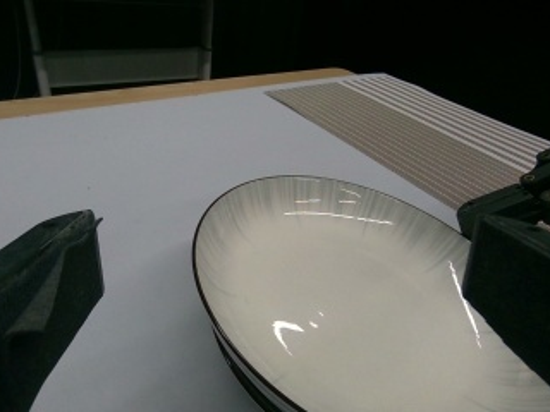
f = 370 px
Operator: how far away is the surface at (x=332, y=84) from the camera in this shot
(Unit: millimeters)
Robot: About 601 mm from the camera.
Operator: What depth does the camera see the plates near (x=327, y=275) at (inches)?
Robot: It's 9.5 in away.
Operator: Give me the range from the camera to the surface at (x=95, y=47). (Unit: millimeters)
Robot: I'd estimate 1498 mm.
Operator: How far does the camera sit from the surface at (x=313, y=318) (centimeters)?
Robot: Approximately 21.7 cm.
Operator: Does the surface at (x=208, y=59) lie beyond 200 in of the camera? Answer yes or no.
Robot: No.
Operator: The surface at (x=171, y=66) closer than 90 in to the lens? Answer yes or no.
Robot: Yes.
